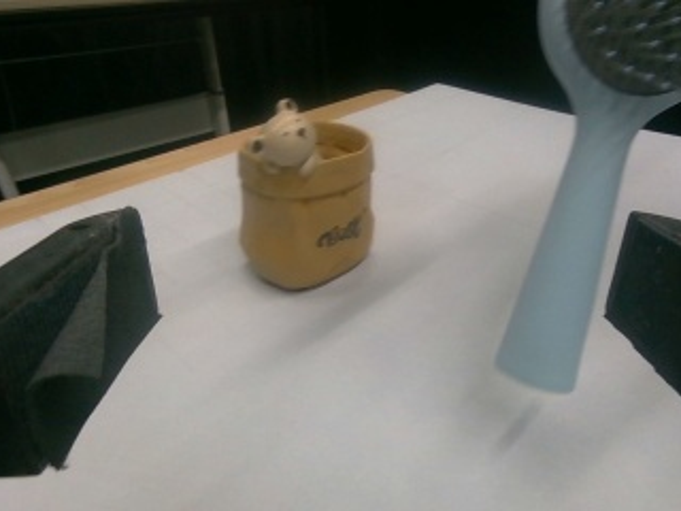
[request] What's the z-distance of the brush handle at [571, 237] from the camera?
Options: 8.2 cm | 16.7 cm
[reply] 16.7 cm
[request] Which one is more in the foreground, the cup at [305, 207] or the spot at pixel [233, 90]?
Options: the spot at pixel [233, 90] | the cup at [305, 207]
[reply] the cup at [305, 207]
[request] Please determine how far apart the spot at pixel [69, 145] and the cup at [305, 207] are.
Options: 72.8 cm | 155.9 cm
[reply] 155.9 cm
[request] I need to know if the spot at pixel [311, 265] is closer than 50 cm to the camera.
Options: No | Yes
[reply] Yes
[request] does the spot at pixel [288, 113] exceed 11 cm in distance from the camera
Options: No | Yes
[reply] Yes
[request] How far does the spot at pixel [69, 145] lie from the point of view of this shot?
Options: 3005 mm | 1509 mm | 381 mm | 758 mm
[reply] 1509 mm
